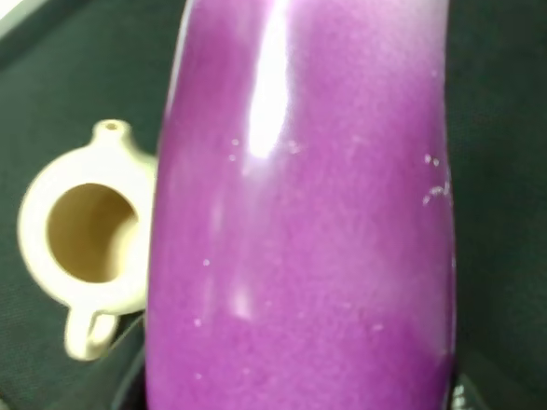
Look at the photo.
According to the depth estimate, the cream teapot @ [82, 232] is 0.287 m from the camera.
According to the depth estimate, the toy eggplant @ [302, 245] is 0.068 m from the camera.
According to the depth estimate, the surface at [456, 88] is 0.314 m from the camera.
